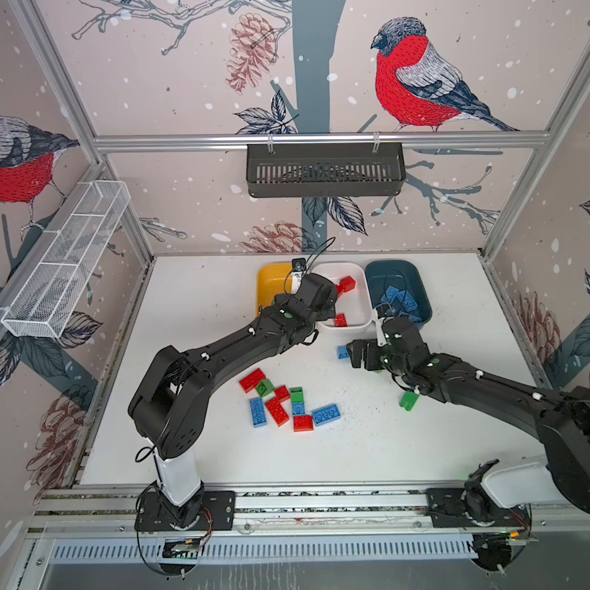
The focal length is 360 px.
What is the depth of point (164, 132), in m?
0.95
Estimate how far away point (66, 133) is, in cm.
87.6
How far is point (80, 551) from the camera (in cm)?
70.8
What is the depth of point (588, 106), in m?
0.85
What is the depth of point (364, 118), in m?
0.94
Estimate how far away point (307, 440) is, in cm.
84.3
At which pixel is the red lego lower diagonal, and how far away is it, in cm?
(274, 407), 87.0 cm
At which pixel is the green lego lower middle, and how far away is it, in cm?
(296, 392), 89.7 cm
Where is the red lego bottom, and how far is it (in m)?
(304, 423), 0.853 m
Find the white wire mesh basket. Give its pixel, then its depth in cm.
(72, 246), 82.1 cm
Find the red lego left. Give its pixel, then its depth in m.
(249, 383), 0.912 m
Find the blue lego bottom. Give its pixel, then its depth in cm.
(328, 413), 86.1 cm
